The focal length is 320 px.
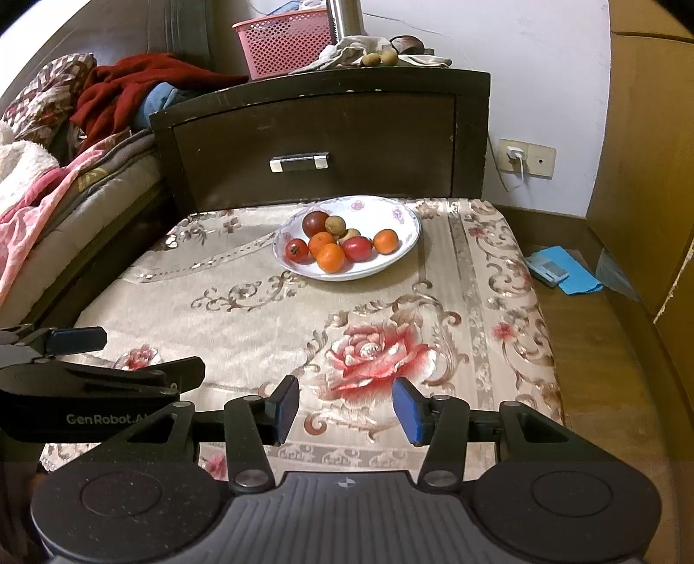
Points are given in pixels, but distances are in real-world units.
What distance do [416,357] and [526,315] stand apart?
124 millimetres

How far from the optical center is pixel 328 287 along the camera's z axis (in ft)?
1.179

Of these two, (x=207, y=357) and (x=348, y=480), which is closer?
(x=348, y=480)

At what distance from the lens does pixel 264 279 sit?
38.8cm

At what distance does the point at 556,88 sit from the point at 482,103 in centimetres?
49.4

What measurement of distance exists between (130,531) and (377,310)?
0.298m

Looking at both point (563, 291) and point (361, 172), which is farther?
point (563, 291)

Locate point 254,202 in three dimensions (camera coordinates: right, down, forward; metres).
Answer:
(-0.159, -0.174, 0.506)

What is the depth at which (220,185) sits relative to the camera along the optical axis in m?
0.491

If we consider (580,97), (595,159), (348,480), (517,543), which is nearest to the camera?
(517,543)

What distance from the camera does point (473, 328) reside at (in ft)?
0.939

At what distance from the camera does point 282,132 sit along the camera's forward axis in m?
0.416

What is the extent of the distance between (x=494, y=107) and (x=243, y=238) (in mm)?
668

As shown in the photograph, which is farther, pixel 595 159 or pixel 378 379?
pixel 595 159

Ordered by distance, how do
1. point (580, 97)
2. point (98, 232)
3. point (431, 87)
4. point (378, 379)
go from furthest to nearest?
point (580, 97) > point (98, 232) > point (431, 87) > point (378, 379)

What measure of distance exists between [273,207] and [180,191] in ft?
0.635

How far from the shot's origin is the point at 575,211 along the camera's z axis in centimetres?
74.9

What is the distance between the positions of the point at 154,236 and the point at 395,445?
1.742 feet

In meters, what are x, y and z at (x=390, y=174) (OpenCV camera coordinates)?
(0.060, -0.191, 0.436)

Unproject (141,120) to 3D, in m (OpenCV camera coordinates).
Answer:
(-0.389, -0.347, 0.434)

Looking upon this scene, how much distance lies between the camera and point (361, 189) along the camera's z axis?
0.462 metres

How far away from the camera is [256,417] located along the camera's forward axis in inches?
3.47

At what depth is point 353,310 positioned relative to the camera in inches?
12.92
